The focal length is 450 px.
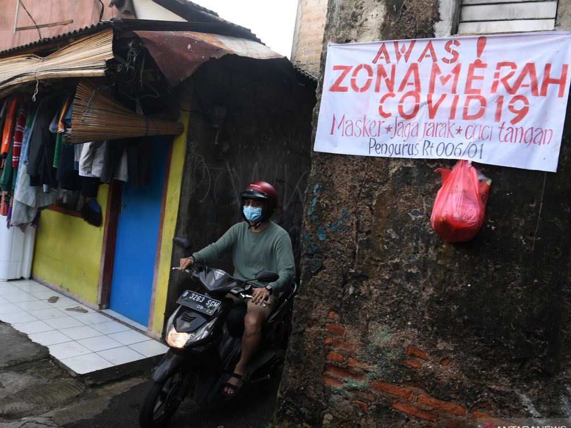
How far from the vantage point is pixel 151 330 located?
5114 mm

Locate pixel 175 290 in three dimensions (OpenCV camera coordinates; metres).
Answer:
(-1.22, 0.85, 5.00)

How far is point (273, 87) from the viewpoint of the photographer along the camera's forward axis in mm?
5905

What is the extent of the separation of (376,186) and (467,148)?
57 centimetres

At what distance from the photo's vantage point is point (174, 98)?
16.0 ft

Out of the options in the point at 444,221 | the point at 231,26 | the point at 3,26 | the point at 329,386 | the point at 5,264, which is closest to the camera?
the point at 444,221

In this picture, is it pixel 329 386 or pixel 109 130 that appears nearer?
pixel 329 386

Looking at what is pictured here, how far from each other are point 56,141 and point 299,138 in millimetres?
3144

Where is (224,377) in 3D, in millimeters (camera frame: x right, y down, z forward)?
(-479, 1270, 3509)

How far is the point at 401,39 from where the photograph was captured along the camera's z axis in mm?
2814

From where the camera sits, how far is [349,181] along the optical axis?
9.66 feet

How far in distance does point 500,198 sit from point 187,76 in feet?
8.87

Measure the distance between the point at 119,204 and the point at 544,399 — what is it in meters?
4.92

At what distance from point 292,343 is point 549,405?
1.51 metres

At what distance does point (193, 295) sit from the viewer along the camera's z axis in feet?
11.1

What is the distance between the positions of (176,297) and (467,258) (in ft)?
11.2

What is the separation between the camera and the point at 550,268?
7.91 ft

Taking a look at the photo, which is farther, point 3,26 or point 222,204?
point 3,26

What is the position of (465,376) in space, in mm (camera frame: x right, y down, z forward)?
(1019, 920, 2576)

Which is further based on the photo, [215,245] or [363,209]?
[215,245]

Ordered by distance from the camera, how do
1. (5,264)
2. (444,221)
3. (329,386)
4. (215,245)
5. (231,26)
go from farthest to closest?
(5,264), (231,26), (215,245), (329,386), (444,221)

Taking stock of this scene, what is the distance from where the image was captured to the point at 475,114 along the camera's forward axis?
2.61 m

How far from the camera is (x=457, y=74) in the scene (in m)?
2.66
